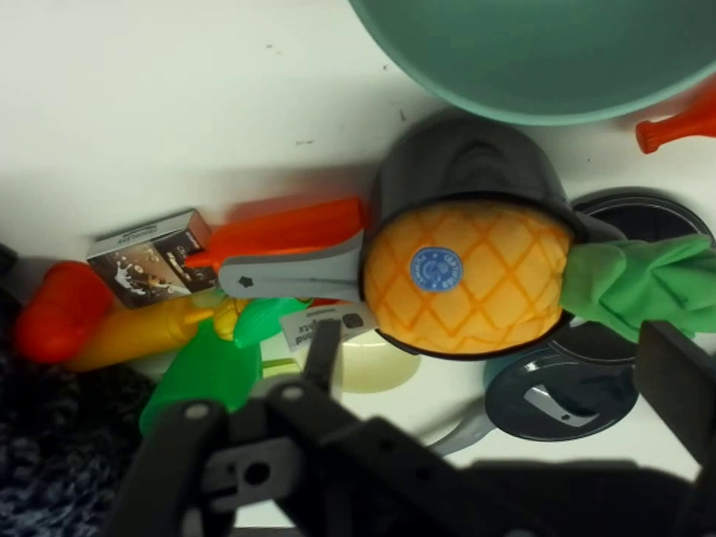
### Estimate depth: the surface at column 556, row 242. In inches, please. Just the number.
9

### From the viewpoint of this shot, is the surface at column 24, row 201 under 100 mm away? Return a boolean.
False

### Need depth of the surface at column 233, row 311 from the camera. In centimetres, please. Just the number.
36

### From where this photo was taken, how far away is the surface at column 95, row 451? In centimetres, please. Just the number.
33

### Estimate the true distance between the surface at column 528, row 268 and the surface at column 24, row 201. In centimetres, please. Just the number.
30

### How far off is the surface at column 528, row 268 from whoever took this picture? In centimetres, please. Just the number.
23

